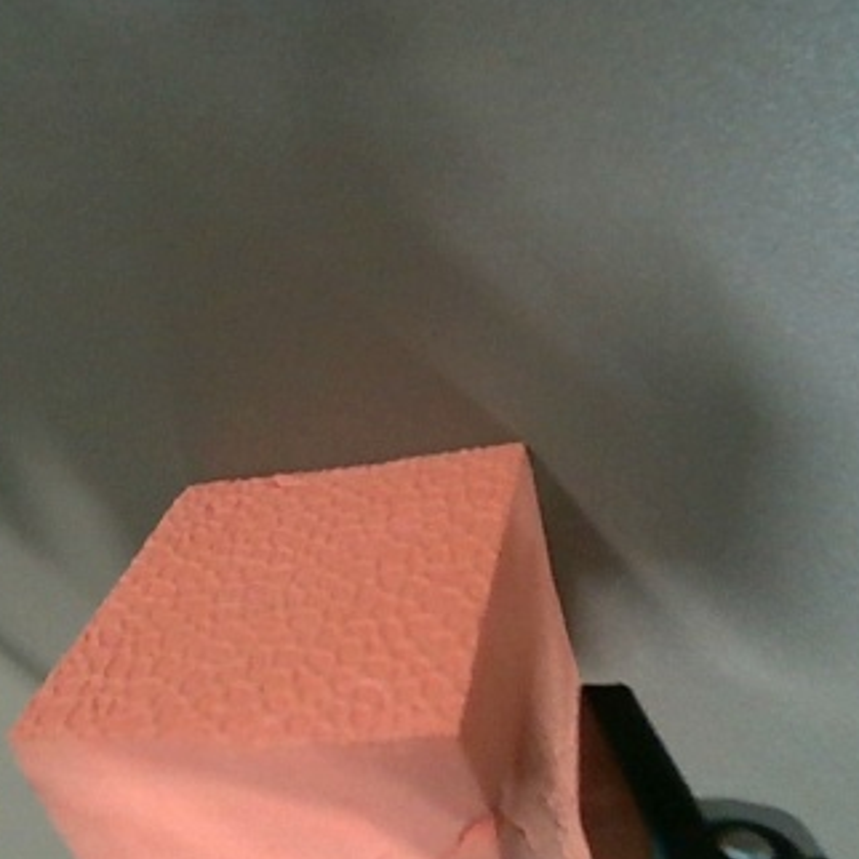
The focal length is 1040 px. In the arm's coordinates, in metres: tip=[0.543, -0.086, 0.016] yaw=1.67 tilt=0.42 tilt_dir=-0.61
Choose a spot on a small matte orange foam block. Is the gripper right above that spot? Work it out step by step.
Small matte orange foam block: at (300, 745)
Going straight down, the gripper lands at: (282, 758)
Error right in the image ≈ 0.016 m
Error up in the image ≈ 0.040 m
Image right, in the arm's axes = (cos(yaw), sin(yaw)) = (cos(1.67), sin(1.67)) = (-0.099, 0.995)
Image up, in the arm's axes = (-sin(yaw), cos(yaw)) = (-0.995, -0.099)
Move = error right * image right + error up * image up = 0.016 * (-0.099, 0.995) + 0.040 * (-0.995, -0.099) = (-0.041, 0.012) m
Goal = tip + move = (0.543, -0.086) + (-0.041, 0.012) = (0.502, -0.074) m
Length of the move = sqrt((-0.041)^2 + 0.012^2) = 0.043 m
Lined up (within 0.02 m)? 0.043 >= 0.02, so no
